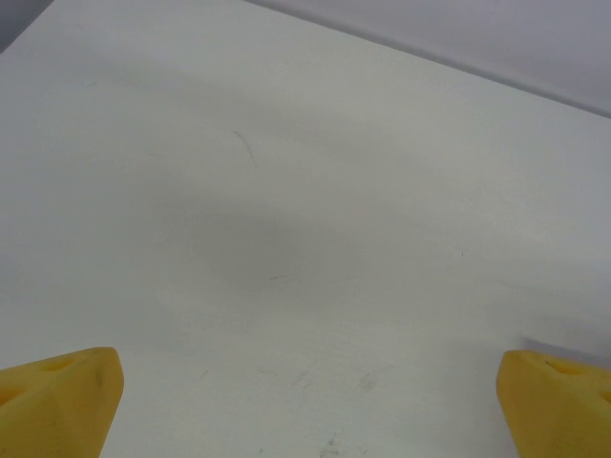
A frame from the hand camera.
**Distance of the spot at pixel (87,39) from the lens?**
0.367 m

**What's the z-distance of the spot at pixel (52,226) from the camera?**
0.275 m

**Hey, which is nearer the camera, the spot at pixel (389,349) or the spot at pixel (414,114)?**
the spot at pixel (389,349)

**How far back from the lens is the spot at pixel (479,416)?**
0.265 m

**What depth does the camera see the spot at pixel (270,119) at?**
0.360 m

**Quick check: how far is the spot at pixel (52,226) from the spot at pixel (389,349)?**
0.266 m

